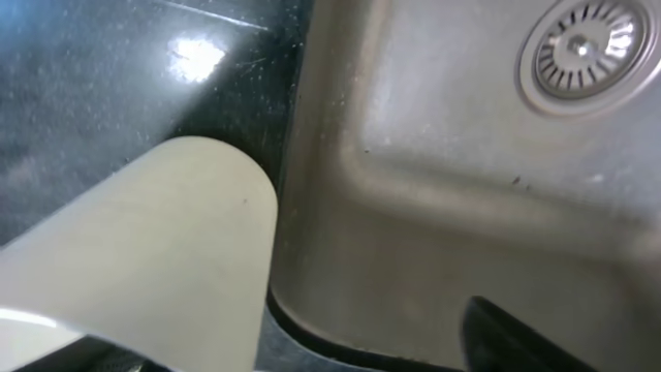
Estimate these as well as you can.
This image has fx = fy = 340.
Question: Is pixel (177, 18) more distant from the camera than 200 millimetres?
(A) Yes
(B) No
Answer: (B)

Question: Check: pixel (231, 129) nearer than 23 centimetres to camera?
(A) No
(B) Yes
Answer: (B)

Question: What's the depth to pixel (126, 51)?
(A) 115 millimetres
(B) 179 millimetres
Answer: (A)

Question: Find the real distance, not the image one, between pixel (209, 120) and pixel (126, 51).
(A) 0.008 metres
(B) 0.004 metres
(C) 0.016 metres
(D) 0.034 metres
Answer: (D)

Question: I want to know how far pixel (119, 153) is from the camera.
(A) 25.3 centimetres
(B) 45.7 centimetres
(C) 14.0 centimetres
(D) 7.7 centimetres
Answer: (C)

